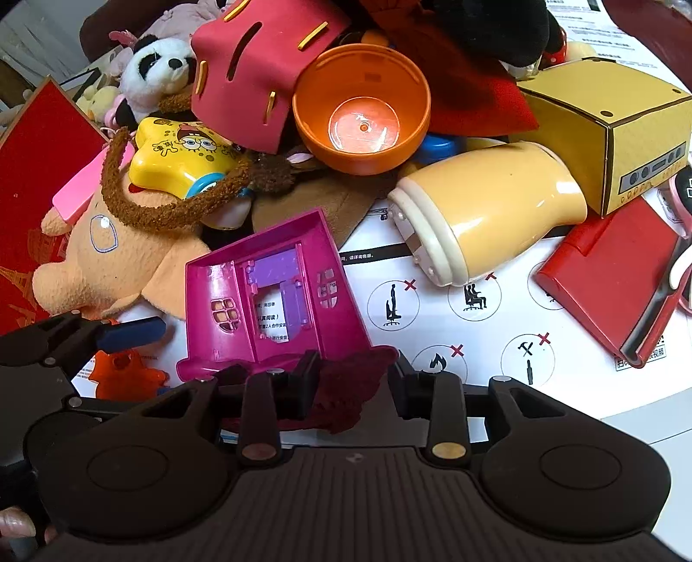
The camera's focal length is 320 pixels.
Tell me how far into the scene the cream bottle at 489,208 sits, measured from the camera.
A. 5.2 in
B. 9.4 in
A. 5.2 in
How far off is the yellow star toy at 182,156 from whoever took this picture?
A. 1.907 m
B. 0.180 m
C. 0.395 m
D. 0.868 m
B. 0.180 m
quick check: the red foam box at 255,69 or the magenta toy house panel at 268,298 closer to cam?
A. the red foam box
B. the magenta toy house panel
A. the red foam box
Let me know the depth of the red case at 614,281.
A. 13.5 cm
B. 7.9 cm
A. 13.5 cm
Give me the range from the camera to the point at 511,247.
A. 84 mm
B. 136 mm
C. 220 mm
B. 136 mm
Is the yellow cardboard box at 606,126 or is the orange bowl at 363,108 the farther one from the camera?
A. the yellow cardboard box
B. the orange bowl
B. the orange bowl
